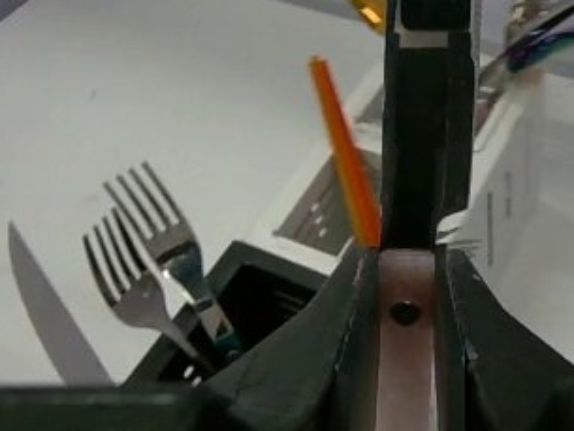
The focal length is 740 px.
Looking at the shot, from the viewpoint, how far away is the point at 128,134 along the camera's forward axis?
686mm

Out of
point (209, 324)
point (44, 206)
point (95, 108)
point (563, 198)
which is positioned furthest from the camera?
point (95, 108)

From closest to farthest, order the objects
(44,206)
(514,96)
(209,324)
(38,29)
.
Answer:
(209,324)
(514,96)
(44,206)
(38,29)

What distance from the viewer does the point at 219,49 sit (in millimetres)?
737

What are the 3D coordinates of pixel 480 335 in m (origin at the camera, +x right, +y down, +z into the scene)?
(0.025, 0.015, 0.093)

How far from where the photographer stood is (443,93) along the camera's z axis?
0.12 metres

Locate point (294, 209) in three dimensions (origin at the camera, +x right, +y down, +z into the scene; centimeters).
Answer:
(0.5, -0.3, 41.9)

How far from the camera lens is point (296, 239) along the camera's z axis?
1.404 feet

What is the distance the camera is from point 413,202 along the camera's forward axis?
0.13 metres

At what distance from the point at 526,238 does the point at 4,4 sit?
0.67m

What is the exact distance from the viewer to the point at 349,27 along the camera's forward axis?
717mm

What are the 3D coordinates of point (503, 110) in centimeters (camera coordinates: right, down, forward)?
(12.9, -6.3, 42.8)

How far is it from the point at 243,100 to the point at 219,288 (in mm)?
320

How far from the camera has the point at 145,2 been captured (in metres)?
0.82

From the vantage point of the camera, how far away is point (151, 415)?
0.117 ft

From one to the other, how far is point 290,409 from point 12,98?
0.75 meters

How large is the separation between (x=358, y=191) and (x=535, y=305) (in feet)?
0.51

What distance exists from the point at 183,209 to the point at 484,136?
281 mm

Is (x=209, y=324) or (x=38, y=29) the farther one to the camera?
(x=38, y=29)

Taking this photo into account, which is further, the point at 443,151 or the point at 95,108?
the point at 95,108

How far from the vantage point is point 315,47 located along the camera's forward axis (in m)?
0.71

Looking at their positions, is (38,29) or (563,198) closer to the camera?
(563,198)

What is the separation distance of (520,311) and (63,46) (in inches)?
21.65
